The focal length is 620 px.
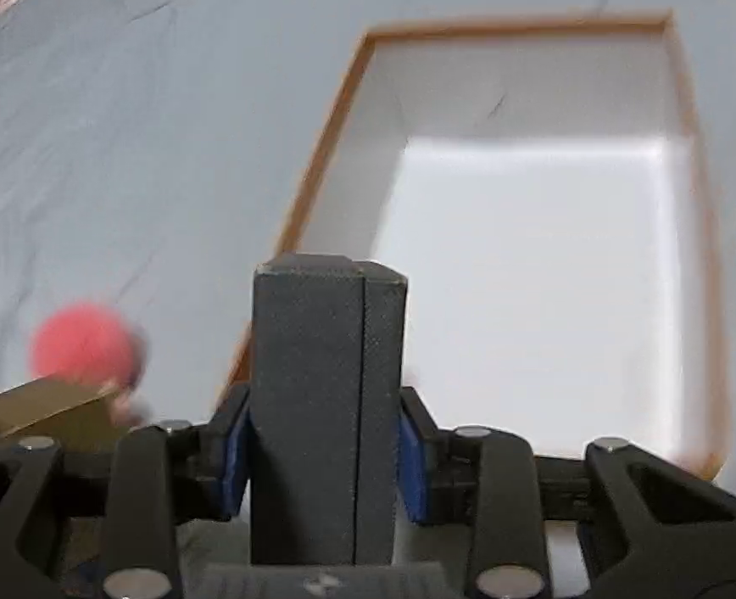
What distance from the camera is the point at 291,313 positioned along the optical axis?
127 millimetres

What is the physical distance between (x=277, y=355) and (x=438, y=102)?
0.36 m

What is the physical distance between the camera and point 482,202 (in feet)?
1.44

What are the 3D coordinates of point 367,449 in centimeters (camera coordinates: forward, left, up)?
(12.5, 0.0, -3.0)

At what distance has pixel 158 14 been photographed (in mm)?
801

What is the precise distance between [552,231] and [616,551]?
0.36m

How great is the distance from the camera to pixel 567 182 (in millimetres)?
429

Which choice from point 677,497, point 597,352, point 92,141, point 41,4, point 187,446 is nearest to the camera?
point 677,497

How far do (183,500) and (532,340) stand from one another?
11.91 inches

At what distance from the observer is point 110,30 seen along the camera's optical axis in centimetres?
82.1

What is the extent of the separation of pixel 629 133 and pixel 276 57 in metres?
0.38

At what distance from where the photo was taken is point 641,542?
6.5 centimetres

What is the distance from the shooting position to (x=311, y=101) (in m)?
0.57

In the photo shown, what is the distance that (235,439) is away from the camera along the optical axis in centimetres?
10.9

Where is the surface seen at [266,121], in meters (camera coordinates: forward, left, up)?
(0.576, 0.093, 0.164)

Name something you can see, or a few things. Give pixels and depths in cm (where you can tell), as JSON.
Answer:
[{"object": "dark grey box", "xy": [329, 401], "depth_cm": 12.5}, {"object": "orange box", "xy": [337, 123]}]

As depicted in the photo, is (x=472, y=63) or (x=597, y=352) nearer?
(x=597, y=352)

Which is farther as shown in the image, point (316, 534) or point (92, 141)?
point (92, 141)
